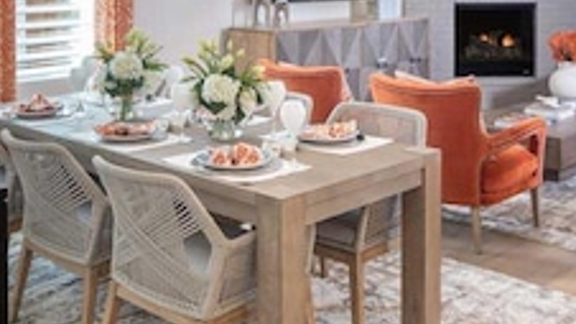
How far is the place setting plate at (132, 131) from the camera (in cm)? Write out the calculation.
Endpoints: (95, 135), (169, 129)
True size ≈ 30.1 cm
Size in the image = √((169 - 95)² + (135 - 129)²) = 74 px
Focal length ≈ 850 px
Depth = focal length · true size / size in the image = 850 · 30.1 / 74 = 345.7 cm
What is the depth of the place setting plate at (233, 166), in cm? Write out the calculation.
Endpoints: (191, 160), (281, 169)
True size ≈ 30.9 cm
Size in the image = √((281 - 191)² + (169 - 160)²) = 90 px
Depth = focal length · true size / size in the image = 850 · 30.9 / 90 = 291.8 cm
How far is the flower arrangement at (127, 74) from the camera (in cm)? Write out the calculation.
Endpoints: (98, 47), (134, 114)
True size ≈ 32.6 cm
Size in the image = √((134 - 98)² + (114 - 47)²) = 76 px
Depth = focal length · true size / size in the image = 850 · 32.6 / 76 = 364.6 cm
